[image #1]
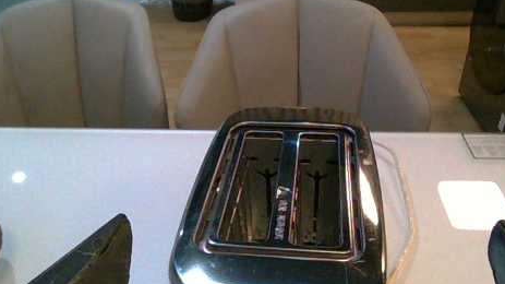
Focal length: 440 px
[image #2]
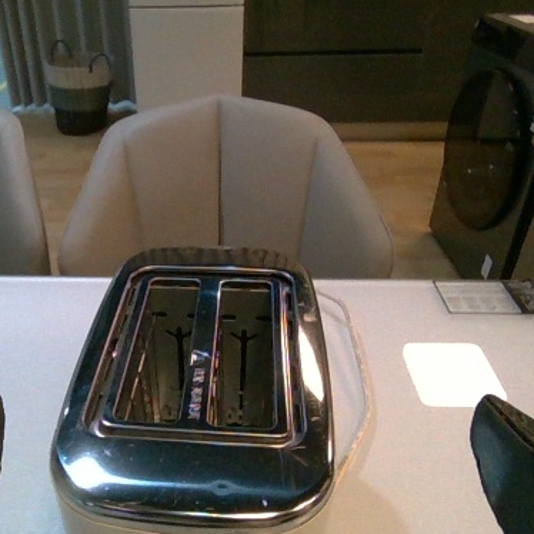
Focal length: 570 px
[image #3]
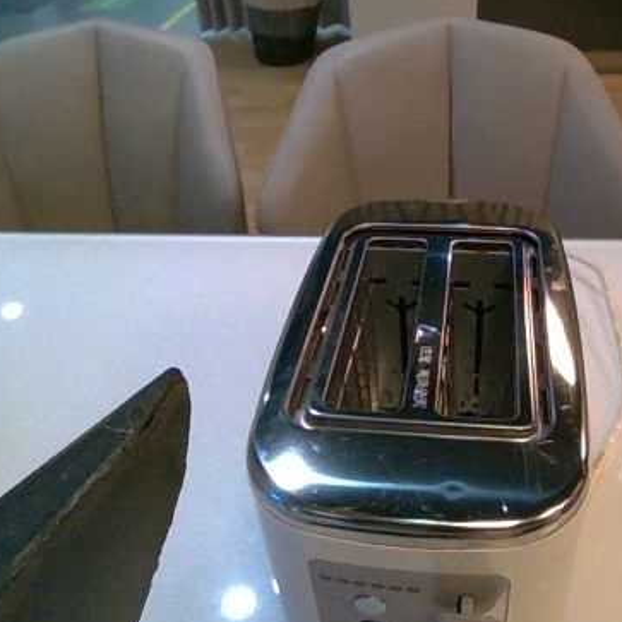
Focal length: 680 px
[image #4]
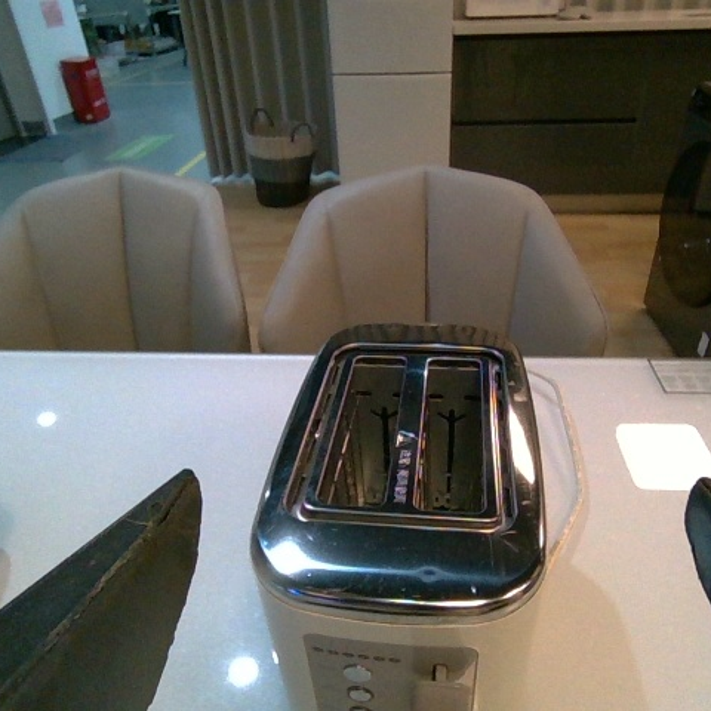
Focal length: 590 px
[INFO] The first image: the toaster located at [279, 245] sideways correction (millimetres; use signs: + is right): -4
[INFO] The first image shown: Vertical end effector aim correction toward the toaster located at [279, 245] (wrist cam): down
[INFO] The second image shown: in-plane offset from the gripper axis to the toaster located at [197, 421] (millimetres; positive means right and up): -4, -149
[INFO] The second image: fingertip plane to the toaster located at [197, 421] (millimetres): 152
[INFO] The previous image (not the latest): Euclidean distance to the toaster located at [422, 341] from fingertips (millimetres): 244
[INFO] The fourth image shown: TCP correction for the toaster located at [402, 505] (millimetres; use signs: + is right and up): -4, -148
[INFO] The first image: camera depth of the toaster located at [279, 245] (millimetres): 303
